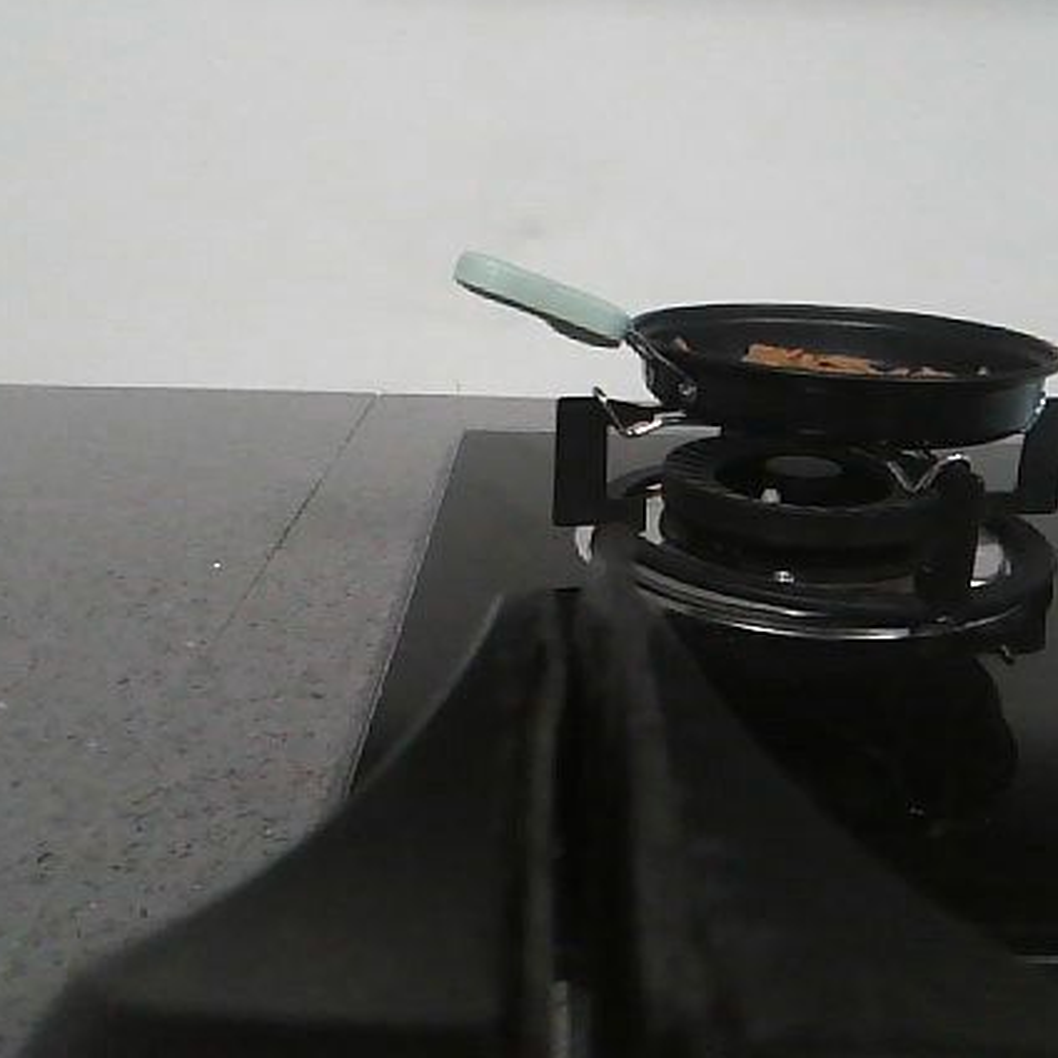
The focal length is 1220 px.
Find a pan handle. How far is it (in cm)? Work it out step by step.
Location: (590, 320)
Endpoints: (460, 259), (626, 336)
Span in pixels = √((626 - 460)² + (336 - 259)²) = 183 px
Physical span ≈ 6.3 cm
Depth = focal length · physical span / span in pixels = 1220 · 6.3 / 183 = 42.0 cm
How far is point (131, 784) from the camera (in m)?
0.32
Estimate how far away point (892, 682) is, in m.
0.38
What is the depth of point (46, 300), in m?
0.73
